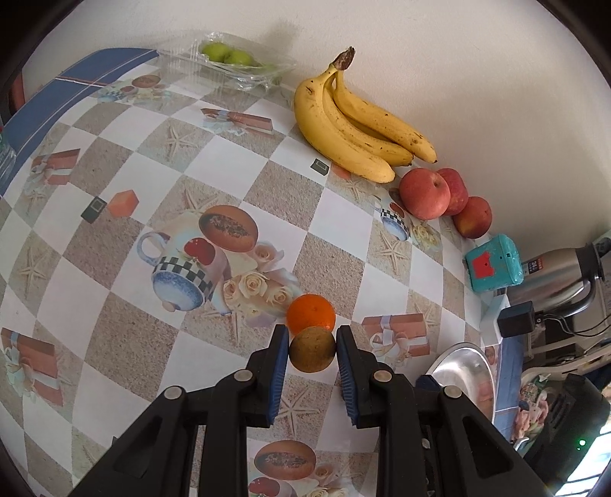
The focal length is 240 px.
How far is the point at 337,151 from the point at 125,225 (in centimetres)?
23.1

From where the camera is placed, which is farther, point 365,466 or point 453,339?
point 453,339

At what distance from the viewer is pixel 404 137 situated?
26.5 centimetres

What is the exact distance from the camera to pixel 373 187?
28.4 cm

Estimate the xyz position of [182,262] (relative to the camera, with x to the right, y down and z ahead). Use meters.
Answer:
(-0.097, -0.005, 0.162)

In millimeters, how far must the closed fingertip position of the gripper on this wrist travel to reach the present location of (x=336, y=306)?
78

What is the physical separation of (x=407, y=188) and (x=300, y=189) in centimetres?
14.7

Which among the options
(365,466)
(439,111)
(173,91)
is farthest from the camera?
(439,111)

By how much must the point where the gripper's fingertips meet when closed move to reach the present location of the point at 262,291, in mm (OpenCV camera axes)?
(-37, -17, 51)

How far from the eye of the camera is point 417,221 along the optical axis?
301 millimetres

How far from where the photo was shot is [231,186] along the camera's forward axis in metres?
0.197

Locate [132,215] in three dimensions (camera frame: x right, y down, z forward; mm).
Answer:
(-148, -45, 152)

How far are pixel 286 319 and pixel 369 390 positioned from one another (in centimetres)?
10.2

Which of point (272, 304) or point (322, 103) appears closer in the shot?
point (272, 304)

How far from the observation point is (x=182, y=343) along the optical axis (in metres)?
0.144

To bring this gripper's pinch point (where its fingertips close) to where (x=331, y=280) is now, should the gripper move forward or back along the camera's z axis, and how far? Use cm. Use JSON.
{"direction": "forward", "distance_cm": 7.9}

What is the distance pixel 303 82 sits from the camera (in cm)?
22.0

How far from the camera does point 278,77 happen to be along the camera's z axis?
229 mm

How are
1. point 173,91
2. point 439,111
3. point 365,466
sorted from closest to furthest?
point 365,466 → point 173,91 → point 439,111

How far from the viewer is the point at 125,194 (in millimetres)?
152

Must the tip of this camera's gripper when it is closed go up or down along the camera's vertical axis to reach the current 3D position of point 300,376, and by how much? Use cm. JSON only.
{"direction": "down", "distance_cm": 5.0}

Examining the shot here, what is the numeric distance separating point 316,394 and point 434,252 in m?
0.239

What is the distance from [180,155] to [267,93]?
0.184 metres

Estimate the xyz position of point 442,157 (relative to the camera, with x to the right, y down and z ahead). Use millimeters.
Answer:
(237, -199, 335)

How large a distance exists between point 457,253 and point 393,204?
14.6 centimetres

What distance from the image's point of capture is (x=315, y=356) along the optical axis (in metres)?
0.112

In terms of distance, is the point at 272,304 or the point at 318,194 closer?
the point at 272,304
